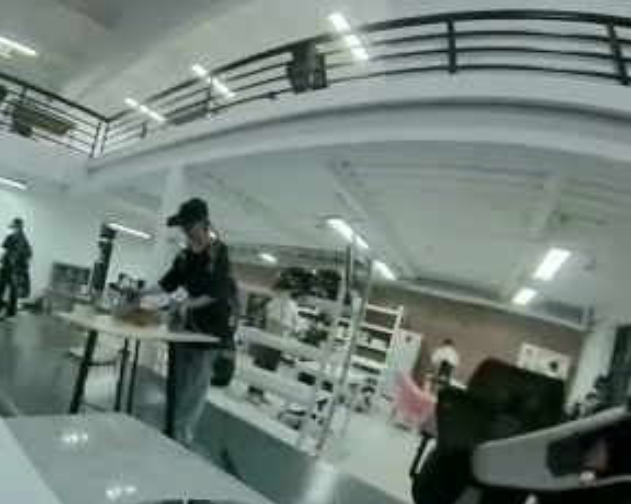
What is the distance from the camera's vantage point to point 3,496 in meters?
0.180

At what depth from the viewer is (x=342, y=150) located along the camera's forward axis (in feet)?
9.484

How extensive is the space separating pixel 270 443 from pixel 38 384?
193.8cm

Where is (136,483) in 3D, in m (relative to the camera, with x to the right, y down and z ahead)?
(-0.218, 0.305, 0.321)

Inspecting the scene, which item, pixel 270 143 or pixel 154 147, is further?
pixel 154 147

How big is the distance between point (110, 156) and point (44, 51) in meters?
4.695

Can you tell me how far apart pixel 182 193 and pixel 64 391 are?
8.248ft

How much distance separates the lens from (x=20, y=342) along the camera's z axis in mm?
2534

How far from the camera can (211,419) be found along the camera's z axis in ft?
7.747

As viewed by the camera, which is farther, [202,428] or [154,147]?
[154,147]

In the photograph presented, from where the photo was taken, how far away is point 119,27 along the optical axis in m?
5.327

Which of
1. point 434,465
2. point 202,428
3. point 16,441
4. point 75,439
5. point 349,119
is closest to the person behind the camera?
point 16,441

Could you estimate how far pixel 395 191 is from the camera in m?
4.064

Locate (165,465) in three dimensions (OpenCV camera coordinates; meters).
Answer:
(-0.206, 0.318, 0.389)

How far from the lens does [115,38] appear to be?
550.2cm

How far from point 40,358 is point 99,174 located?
10.645 feet

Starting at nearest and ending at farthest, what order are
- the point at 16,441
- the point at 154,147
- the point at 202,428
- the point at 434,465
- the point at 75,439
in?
1. the point at 16,441
2. the point at 75,439
3. the point at 434,465
4. the point at 202,428
5. the point at 154,147

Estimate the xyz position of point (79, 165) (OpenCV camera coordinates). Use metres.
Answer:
(-3.705, -1.660, 4.617)

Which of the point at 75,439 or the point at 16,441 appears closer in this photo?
the point at 16,441

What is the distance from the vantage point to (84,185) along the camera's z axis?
4695mm

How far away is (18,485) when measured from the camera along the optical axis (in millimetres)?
207

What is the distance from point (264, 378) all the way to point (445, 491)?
74.27 inches

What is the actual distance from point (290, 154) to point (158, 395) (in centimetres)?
248.8
